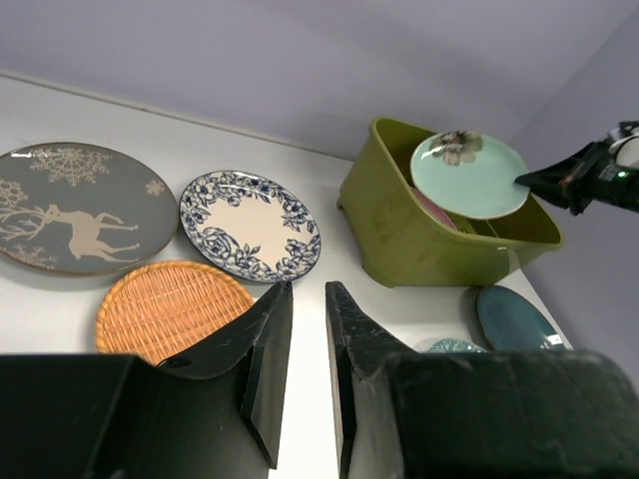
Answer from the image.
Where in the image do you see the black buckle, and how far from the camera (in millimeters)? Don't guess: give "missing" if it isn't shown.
missing
